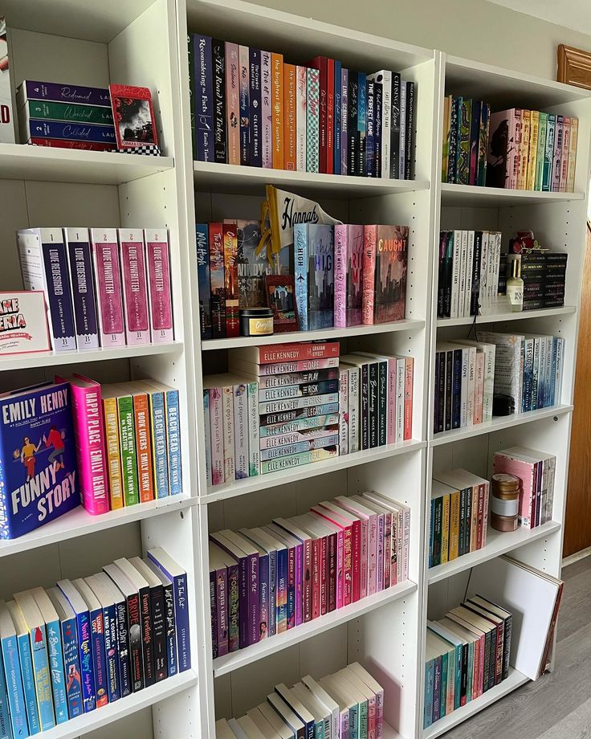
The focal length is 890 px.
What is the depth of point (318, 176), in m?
1.544
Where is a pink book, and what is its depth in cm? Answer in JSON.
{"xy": [90, 443], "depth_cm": 141.5}
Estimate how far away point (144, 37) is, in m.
1.424
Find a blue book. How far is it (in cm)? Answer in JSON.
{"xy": [53, 652], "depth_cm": 142.4}
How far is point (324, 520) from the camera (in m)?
1.814
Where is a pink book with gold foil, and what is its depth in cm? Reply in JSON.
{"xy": [108, 286], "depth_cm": 139.2}
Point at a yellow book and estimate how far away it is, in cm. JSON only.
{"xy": [112, 444], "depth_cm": 143.6}
